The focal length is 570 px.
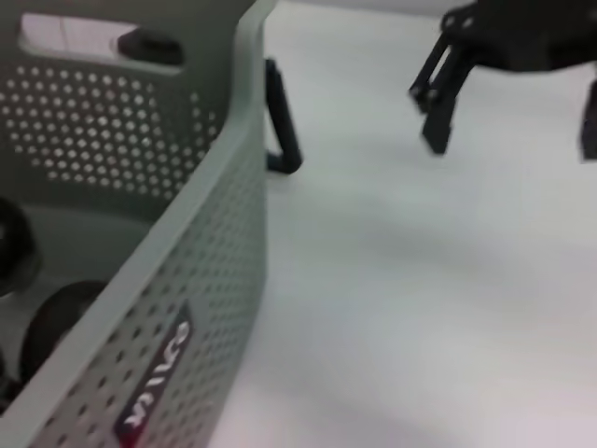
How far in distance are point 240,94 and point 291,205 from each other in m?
0.214

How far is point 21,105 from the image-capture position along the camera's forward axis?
0.380 meters

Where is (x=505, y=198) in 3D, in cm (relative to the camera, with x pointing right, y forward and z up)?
(17.2, 46.4, 2.4)

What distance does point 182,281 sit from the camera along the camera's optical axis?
8.51 inches

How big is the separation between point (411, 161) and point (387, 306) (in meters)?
0.179

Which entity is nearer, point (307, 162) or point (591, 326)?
point (591, 326)

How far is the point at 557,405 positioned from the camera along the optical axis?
1.030 ft

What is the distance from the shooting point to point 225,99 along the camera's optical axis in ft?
1.098

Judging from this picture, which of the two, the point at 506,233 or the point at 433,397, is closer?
the point at 433,397

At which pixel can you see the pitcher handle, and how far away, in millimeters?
(279,126), 424 millimeters

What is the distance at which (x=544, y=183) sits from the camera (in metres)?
0.482

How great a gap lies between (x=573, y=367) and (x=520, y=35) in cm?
19.1

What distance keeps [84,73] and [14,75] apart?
49mm

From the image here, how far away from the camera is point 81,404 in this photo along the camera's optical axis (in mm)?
166

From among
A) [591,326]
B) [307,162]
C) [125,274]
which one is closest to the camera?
[125,274]

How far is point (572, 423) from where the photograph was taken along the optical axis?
1.002 feet

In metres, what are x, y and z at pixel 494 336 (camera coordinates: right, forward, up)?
(0.124, 0.351, -0.067)

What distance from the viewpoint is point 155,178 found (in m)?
0.394
